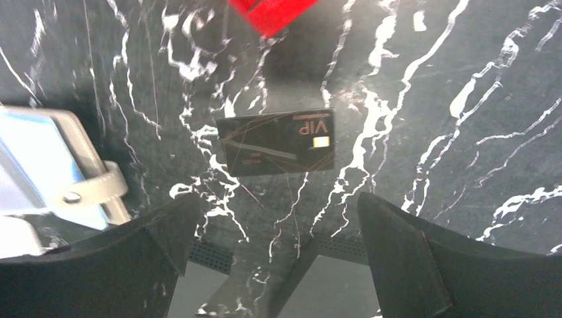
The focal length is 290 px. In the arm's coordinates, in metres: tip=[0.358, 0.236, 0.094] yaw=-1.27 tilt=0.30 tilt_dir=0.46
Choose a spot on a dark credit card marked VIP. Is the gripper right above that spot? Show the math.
Dark credit card marked VIP: at (280, 142)
Spot straight below the gripper: (282, 132)
Error right in the image ≈ -0.002 m
Error up in the image ≈ -0.009 m
Image right, in the arm's axes = (cos(yaw), sin(yaw)) = (cos(-1.27), sin(-1.27)) = (0.296, -0.955)
Image up, in the arm's axes = (-sin(yaw), cos(yaw)) = (0.955, 0.296)
Move = error right × image right + error up × image up = -0.002 × (0.296, -0.955) + (-0.009) × (0.955, 0.296) = (-0.009, -0.001) m
New position = tip + move = (0.358, 0.236) + (-0.009, -0.001) = (0.349, 0.235) m
Length of the move = √((-0.009)² + (-0.001)²) = 0.009 m
Lined up (within 0.02 m)? 0.009 < 0.02, so yes
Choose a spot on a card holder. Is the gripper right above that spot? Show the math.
Card holder: at (102, 189)
Spot straight below the gripper: (282, 132)
Error right in the image ≈ -0.123 m
Error up in the image ≈ -0.024 m
Image right, in the arm's axes = (cos(yaw), sin(yaw)) = (cos(-1.27), sin(-1.27)) = (0.296, -0.955)
Image up, in the arm's axes = (-sin(yaw), cos(yaw)) = (0.955, 0.296)
Move = error right × image right + error up × image up = -0.123 × (0.296, -0.955) + (-0.024) × (0.955, 0.296) = (-0.059, 0.110) m
New position = tip + move = (0.358, 0.236) + (-0.059, 0.110) = (0.299, 0.346) m
Length of the move = √((-0.059)² + 0.110²) = 0.125 m
Lined up (within 0.02 m)? 0.125 ≥ 0.02, so no
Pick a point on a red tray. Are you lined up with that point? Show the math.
Red tray: at (270, 14)
Spot straight below the gripper: (282, 132)
Error right in the image ≈ -0.005 m
Error up in the image ≈ 0.083 m
Image right, in the arm's axes = (cos(yaw), sin(yaw)) = (cos(-1.27), sin(-1.27)) = (0.296, -0.955)
Image up, in the arm's axes = (-sin(yaw), cos(yaw)) = (0.955, 0.296)
Move = error right × image right + error up × image up = -0.005 × (0.296, -0.955) + 0.083 × (0.955, 0.296) = (0.078, 0.029) m
New position = tip + move = (0.358, 0.236) + (0.078, 0.029) = (0.436, 0.265) m
Length of the move = √(0.078² + 0.029²) = 0.083 m
Lined up (within 0.02 m)? 0.083 ≥ 0.02, so no
